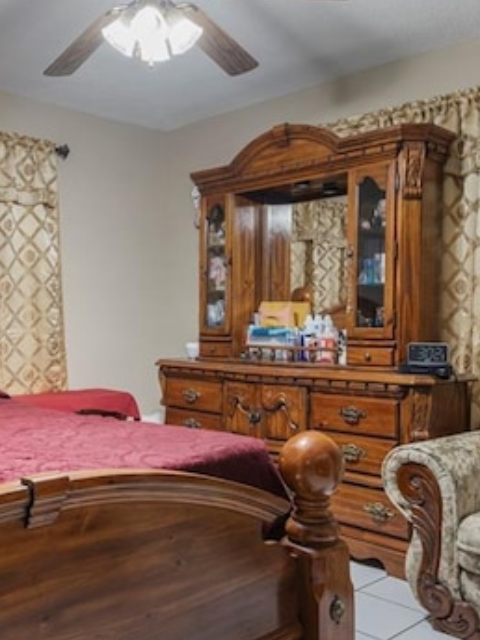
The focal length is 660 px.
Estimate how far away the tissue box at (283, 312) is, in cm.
357.0
